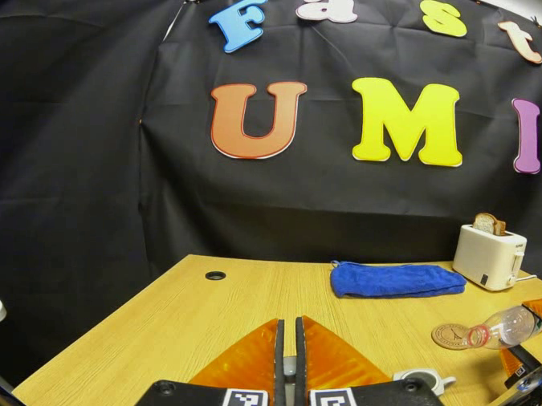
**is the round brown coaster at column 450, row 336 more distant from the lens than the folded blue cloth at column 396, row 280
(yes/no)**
no

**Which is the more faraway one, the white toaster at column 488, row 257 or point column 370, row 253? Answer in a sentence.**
In this photo, of the white toaster at column 488, row 257 and point column 370, row 253, the more distant one is point column 370, row 253.

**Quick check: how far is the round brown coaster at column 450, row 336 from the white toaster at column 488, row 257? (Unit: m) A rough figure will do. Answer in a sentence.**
The actual distance between the round brown coaster at column 450, row 336 and the white toaster at column 488, row 257 is close to 0.30 meters.

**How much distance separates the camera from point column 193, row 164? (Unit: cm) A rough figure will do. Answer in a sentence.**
The distance from the camera to point column 193, row 164 is 76 centimeters.

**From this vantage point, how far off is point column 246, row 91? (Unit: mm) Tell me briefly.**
The depth of point column 246, row 91 is 755 millimeters.

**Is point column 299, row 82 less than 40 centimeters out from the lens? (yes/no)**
no

